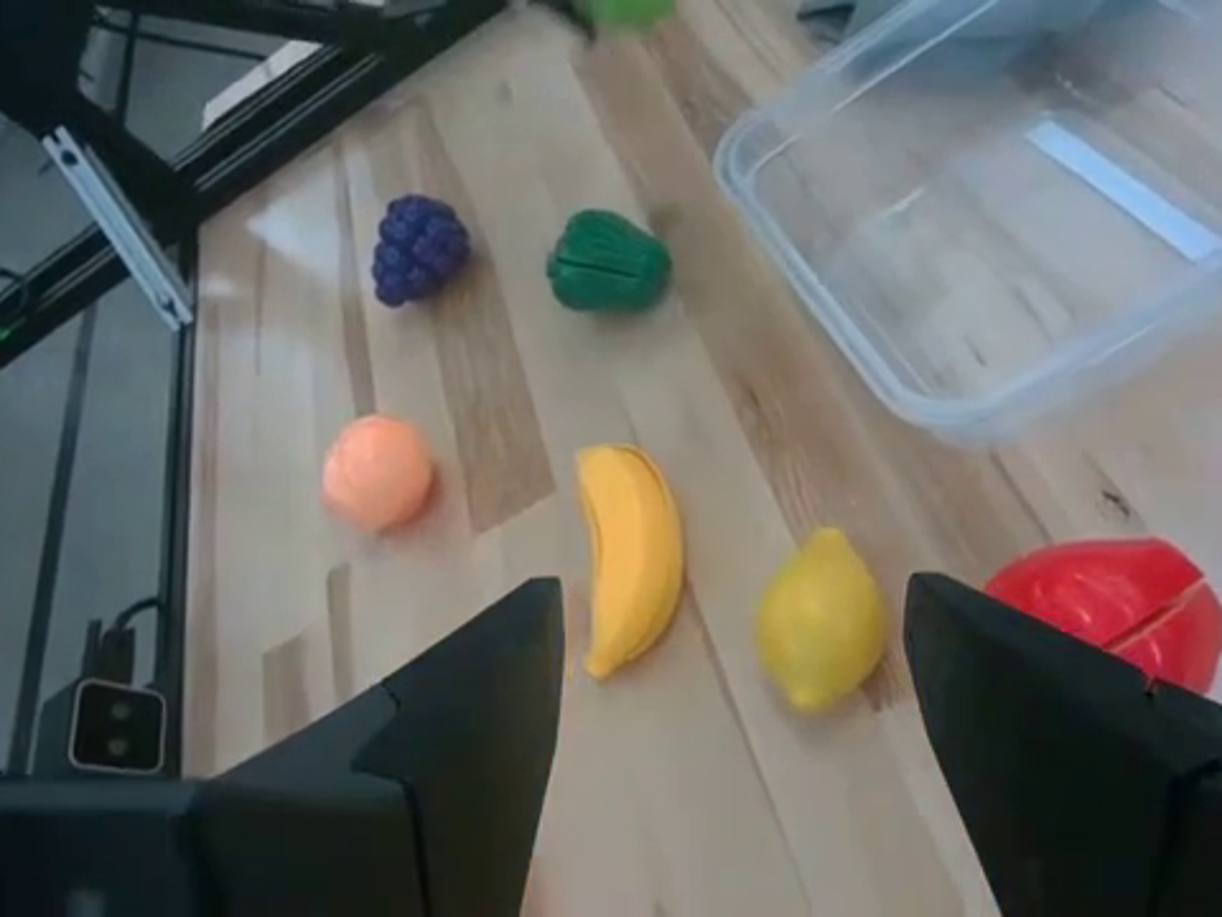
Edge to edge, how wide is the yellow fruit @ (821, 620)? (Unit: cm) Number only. 4.4
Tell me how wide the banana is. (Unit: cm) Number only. 3.3
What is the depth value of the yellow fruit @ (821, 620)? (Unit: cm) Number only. 25.8
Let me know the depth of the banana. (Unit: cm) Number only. 31.9
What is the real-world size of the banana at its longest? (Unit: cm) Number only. 8.4
